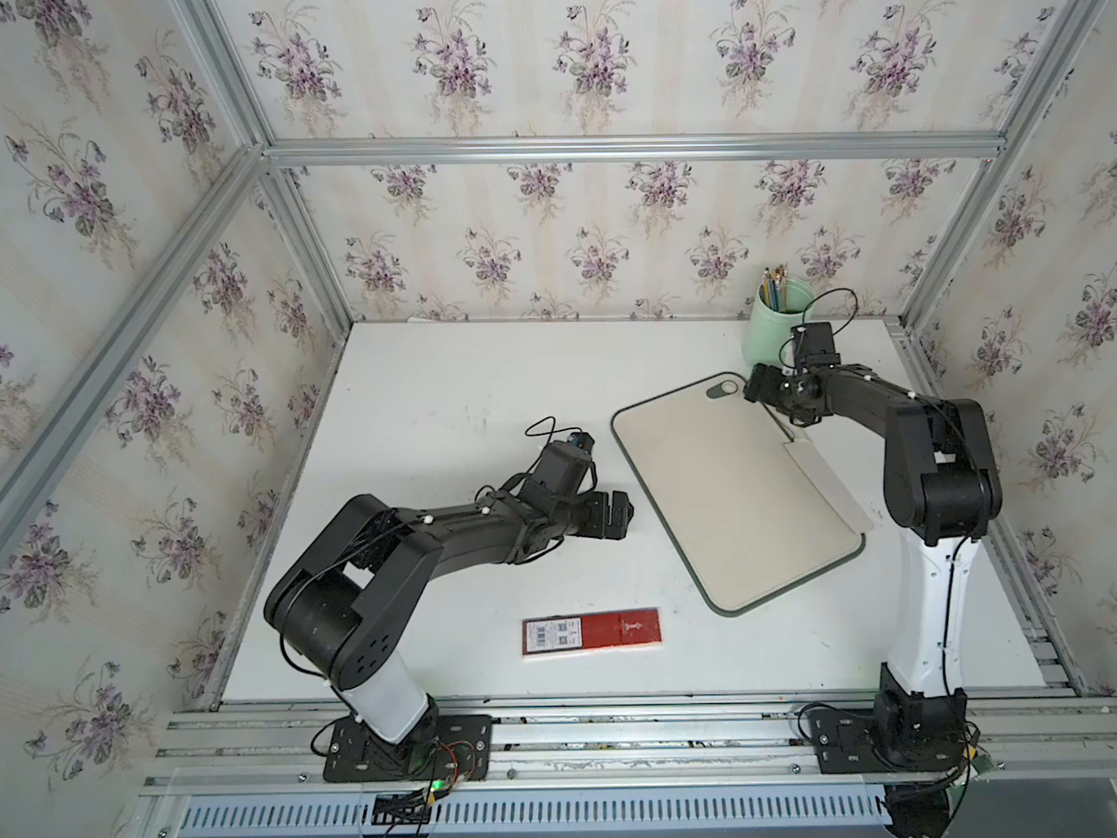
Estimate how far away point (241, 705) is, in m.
0.799
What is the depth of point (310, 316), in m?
1.148
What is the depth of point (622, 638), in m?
0.821
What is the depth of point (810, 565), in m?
0.896
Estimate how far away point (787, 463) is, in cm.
100.1
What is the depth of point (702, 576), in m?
0.885
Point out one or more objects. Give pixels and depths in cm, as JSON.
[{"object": "utensils in cup", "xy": [774, 281], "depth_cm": 104.9}, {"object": "aluminium mounting rail frame", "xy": [642, 743], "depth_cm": 76.3}, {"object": "red flat box", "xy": [576, 631], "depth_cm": 82.3}, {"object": "white ventilation grille", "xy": [328, 814], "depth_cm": 70.4}]
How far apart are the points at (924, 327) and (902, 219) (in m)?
0.263
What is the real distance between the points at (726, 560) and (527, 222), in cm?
68.4
